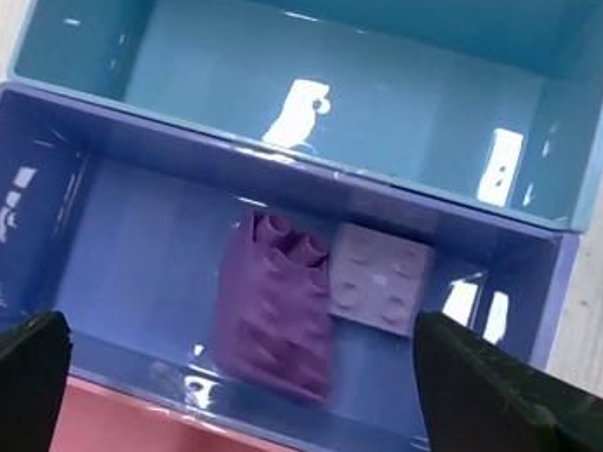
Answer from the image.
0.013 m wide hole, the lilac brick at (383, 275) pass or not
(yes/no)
No.
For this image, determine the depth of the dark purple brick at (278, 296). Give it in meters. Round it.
~0.22 m.
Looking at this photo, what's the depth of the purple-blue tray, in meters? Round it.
~0.23 m.
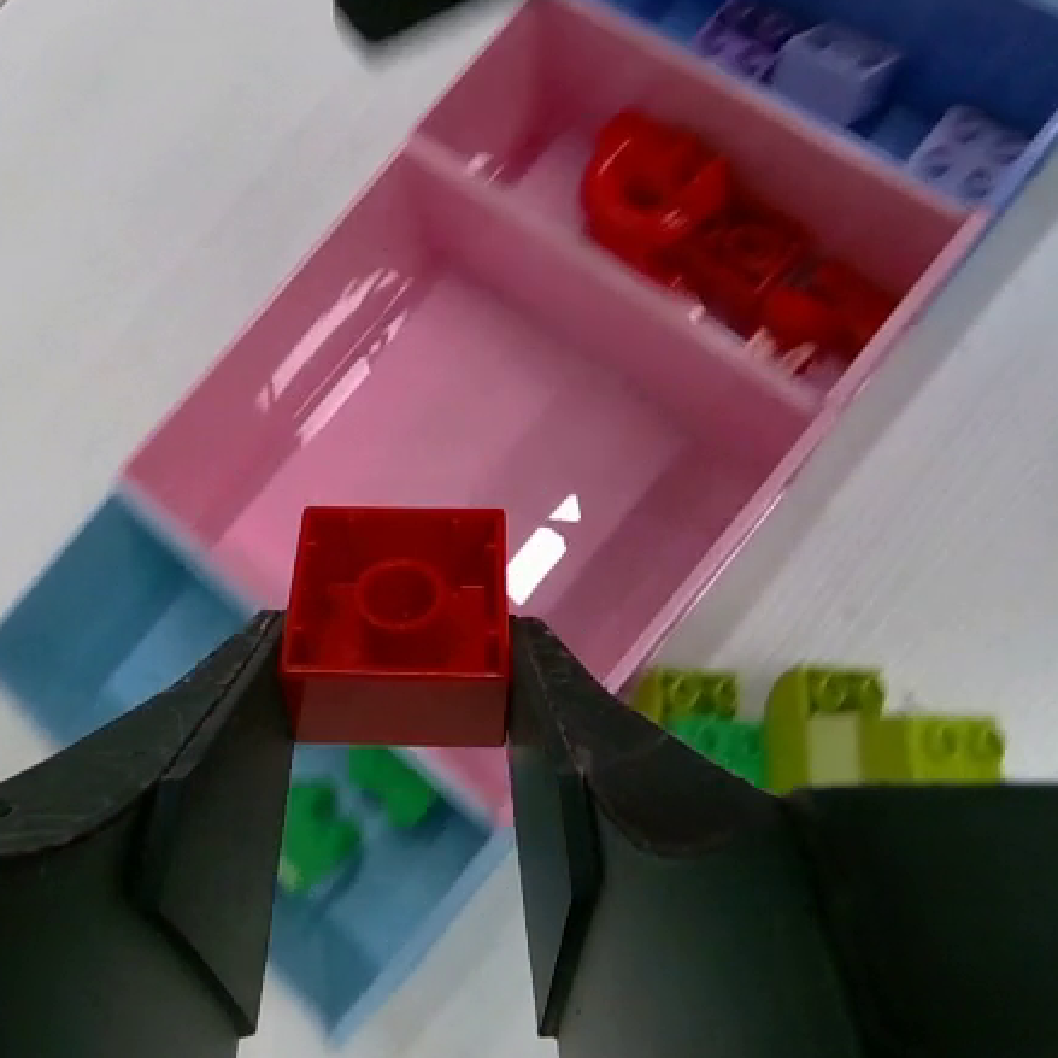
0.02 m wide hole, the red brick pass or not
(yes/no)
No.
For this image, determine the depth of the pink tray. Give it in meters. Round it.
~0.36 m.
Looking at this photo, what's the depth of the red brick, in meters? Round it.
~0.13 m.
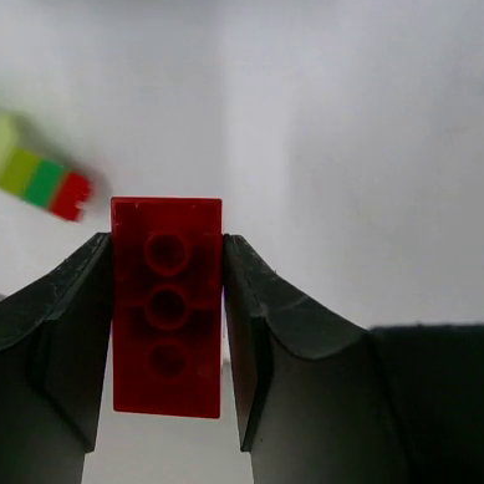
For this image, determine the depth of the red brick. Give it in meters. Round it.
~0.13 m.
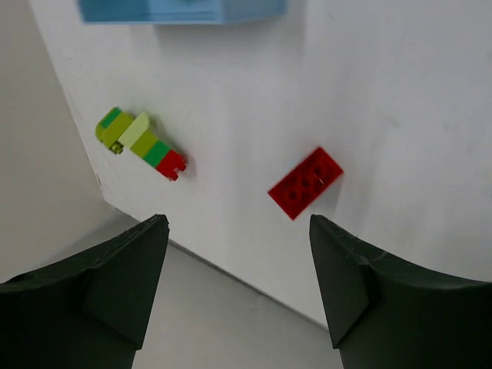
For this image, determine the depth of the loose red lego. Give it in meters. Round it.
~0.25 m.
